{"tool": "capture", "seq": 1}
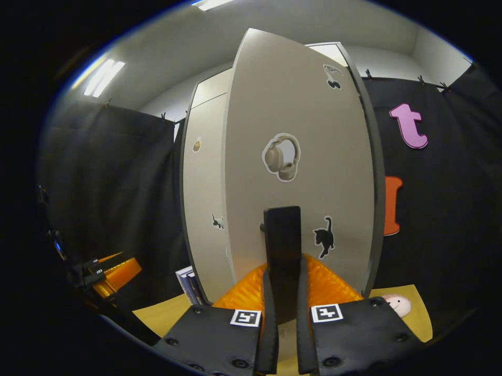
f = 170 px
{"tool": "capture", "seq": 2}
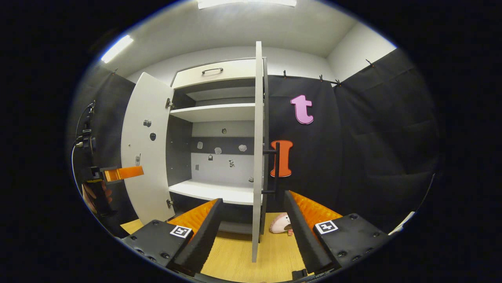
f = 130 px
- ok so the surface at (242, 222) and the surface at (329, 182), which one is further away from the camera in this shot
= surface at (329, 182)
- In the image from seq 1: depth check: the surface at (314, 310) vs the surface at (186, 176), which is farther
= surface at (186, 176)
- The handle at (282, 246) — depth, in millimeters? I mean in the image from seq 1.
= 124
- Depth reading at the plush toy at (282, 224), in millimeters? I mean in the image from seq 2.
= 605
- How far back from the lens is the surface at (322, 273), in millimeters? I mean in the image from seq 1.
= 103
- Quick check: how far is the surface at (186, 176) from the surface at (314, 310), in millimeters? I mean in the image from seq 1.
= 511
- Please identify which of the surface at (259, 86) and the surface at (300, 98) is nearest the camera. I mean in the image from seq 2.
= surface at (259, 86)
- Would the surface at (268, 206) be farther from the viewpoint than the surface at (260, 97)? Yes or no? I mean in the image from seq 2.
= yes
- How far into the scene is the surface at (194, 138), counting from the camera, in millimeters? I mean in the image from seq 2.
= 839
